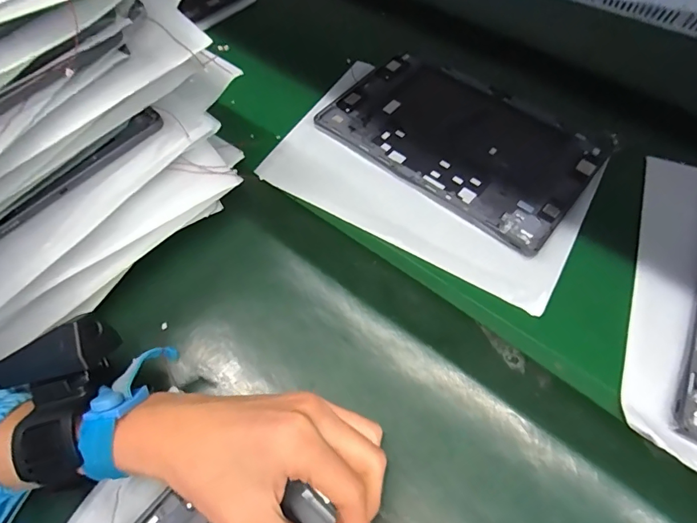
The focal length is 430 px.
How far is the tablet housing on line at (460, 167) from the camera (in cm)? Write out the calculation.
Opposite edges: (360, 79), (570, 208)
Actual span ≈ 24.9 cm
Apparent span = √((570 - 360)² + (208 - 79)²) = 246 px
Distance = focal length × actual span / apparent span = 430 × 24.9 / 246 = 43.5 cm
